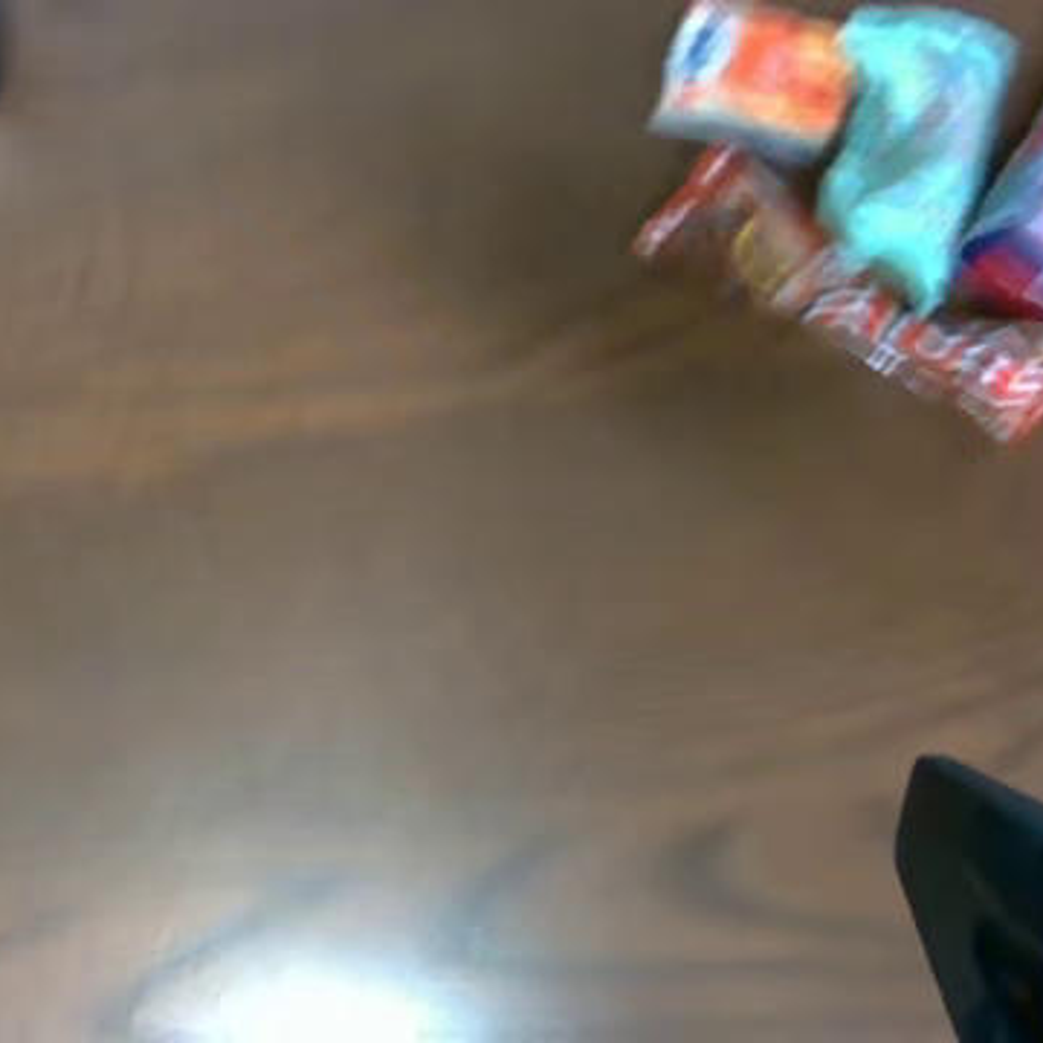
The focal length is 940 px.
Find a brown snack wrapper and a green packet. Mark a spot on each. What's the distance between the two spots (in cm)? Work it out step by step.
Brown snack wrapper: pixel (731, 230), depth ≈ 38.2 cm
Green packet: pixel (931, 56), depth ≈ 37.6 cm
Difference in the image plane ≈ 10.5 cm
Depth difference = 38.2 − 37.6 = 0.6 cm
Straight-line distance = √(difference in the image plane² + depth difference²) = √(10.5² + 0.6²) = 10.5 cm
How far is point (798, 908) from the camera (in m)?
0.354
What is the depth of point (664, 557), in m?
0.385
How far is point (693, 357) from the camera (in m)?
0.400
